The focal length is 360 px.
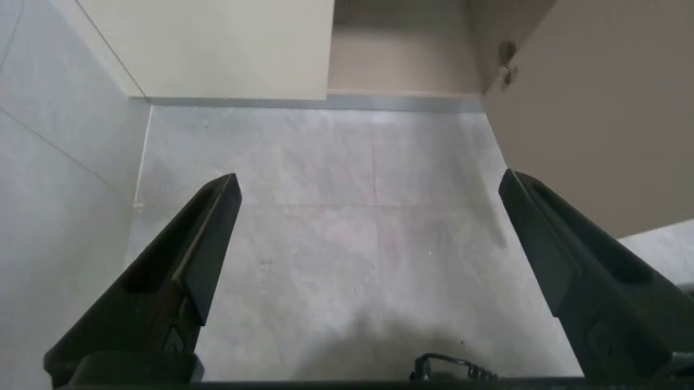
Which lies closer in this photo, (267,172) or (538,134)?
(538,134)

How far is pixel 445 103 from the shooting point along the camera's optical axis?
0.866m

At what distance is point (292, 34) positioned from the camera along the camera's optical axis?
0.643m

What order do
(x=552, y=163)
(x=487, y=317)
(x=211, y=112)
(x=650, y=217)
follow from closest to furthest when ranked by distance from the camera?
(x=650, y=217) < (x=552, y=163) < (x=487, y=317) < (x=211, y=112)

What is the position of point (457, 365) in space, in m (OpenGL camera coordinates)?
(0.236, -0.357, -0.742)

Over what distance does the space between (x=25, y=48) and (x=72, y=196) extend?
0.234 meters

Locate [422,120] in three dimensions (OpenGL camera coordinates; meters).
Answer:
(0.209, 0.209, -0.962)

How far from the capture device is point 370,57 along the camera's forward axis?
33.78 inches

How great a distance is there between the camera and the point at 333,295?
0.789m

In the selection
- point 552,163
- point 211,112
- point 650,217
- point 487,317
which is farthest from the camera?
point 211,112

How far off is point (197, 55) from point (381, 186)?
0.496 metres

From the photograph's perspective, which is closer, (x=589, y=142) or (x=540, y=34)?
(x=589, y=142)

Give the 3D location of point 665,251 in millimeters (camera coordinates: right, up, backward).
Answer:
(809, -139, -881)

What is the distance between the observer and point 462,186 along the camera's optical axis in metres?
0.910

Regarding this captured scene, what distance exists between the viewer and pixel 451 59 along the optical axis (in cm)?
87.6

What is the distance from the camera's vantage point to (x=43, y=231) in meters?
0.537

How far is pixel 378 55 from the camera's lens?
0.860 meters

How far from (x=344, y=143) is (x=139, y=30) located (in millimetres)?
492

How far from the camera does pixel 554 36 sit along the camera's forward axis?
64.4cm

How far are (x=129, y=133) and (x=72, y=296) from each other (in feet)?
1.174

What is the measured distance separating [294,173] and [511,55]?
0.563m

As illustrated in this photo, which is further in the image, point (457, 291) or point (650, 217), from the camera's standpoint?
point (457, 291)

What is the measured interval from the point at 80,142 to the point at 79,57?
14.6cm
